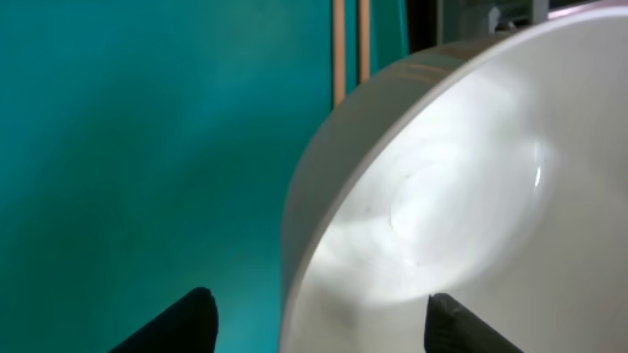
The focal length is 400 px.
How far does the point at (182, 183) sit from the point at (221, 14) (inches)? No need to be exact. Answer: 4 in
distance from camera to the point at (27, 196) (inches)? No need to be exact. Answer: 9 in
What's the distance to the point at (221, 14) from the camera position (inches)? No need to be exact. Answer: 9 in
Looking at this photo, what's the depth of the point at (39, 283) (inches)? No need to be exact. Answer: 9 in
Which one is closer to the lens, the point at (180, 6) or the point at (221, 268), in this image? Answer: the point at (180, 6)
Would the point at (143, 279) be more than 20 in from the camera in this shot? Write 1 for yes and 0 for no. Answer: 0
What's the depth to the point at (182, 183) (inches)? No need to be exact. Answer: 9 in
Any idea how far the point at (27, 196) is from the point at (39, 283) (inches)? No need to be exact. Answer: 2 in
